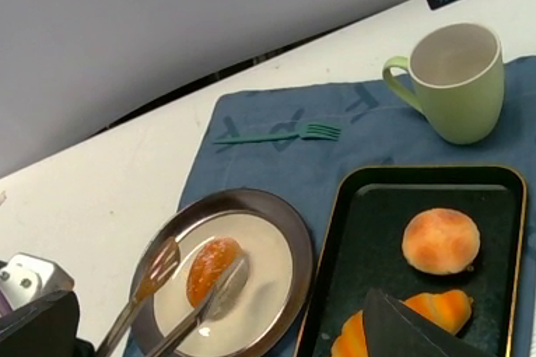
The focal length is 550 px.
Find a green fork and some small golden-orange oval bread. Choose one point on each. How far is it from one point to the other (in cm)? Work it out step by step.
Green fork: at (312, 130), depth ≈ 66.3 cm
Small golden-orange oval bread: at (442, 242), depth ≈ 48.3 cm
Offset in the image plane ≈ 16.4 cm
Depth offset = 66.3 − 48.3 = 18.0 cm
Distance = √(offset in the image plane² + depth offset²) = √(16.4² + 18.0²) = 24.4 cm
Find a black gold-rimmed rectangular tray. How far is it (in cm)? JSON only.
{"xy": [377, 200], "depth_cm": 57.9}
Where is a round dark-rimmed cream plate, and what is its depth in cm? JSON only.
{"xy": [265, 224], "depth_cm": 61.4}
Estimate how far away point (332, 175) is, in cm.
61.4
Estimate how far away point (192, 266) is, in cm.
59.5
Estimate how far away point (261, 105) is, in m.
0.732
